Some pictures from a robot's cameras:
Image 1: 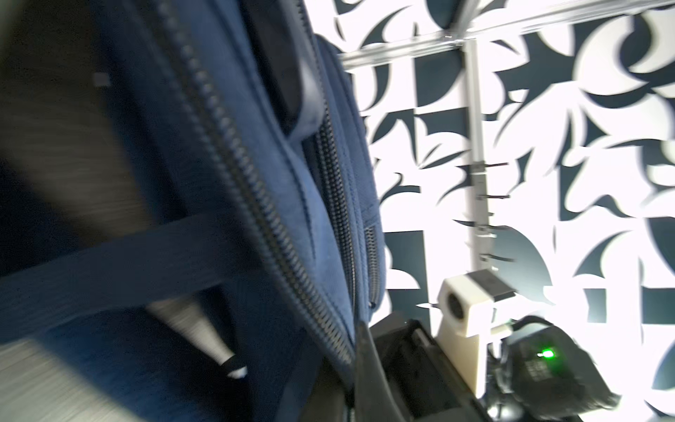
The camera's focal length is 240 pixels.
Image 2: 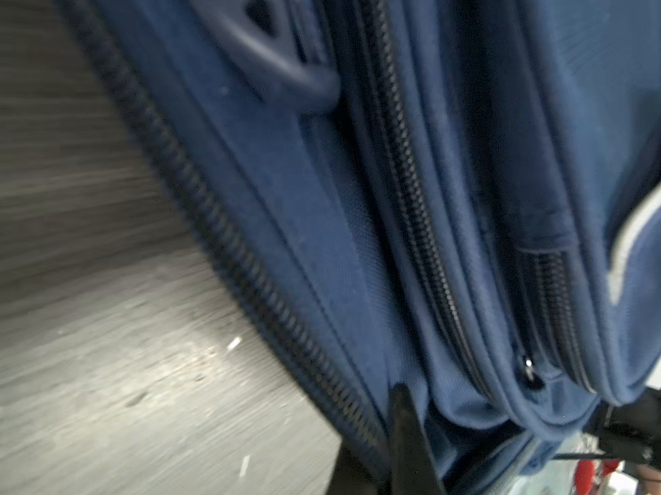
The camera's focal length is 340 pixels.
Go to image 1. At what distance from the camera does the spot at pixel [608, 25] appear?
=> 54.3 cm
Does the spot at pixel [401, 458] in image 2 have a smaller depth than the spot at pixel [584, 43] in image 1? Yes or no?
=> yes
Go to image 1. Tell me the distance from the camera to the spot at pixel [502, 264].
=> 63.9 cm
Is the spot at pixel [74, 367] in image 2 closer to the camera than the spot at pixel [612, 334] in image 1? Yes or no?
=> yes
